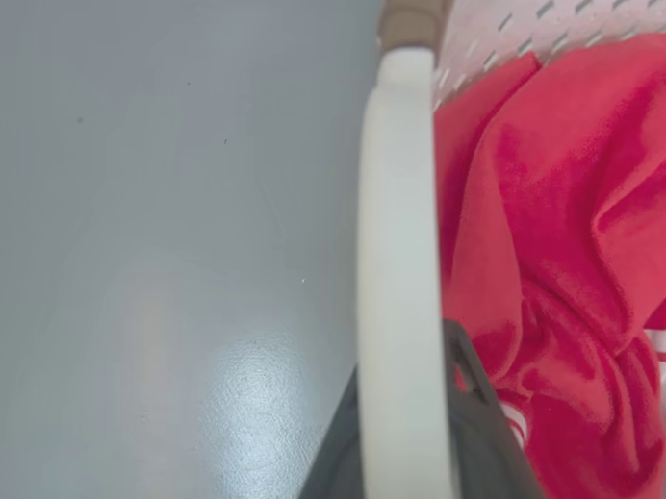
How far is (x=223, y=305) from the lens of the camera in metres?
0.218

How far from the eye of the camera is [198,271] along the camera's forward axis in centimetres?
22.0

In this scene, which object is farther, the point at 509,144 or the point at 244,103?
the point at 244,103

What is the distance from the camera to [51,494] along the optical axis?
21.0 cm

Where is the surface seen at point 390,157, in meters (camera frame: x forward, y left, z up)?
(0.066, -0.008, 0.013)

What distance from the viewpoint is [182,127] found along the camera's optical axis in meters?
0.226

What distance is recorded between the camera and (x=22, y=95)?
227 millimetres

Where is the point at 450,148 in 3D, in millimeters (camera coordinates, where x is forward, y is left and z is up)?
(131, -32, 28)

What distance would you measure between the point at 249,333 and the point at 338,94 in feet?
0.382

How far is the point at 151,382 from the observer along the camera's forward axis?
21.5 centimetres

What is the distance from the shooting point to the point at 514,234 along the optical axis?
0.456 feet

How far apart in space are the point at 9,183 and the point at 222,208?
86mm

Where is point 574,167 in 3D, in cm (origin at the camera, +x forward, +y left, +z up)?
(13.2, -7.1, 2.5)

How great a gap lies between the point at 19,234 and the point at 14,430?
80 mm

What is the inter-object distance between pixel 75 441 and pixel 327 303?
0.116m

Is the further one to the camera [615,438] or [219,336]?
[219,336]

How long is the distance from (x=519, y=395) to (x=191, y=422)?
141mm

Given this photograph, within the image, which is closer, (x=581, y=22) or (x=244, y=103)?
(x=581, y=22)

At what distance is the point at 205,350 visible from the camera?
0.710ft

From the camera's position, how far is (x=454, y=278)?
0.412 feet
